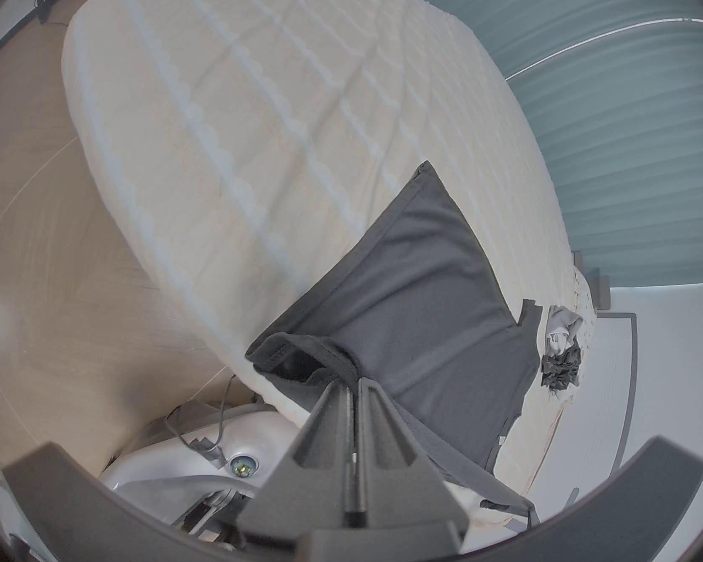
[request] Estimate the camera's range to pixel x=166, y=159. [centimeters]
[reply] 11.6 centimeters
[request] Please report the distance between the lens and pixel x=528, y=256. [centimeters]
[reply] 43.9 centimeters
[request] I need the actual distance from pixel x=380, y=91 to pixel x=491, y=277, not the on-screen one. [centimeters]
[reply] 31.9 centimeters
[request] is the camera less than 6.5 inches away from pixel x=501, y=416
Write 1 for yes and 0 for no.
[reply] 0
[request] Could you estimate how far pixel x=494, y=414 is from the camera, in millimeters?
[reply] 344 millimeters
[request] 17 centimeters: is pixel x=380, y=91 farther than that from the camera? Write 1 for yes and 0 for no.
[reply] 1
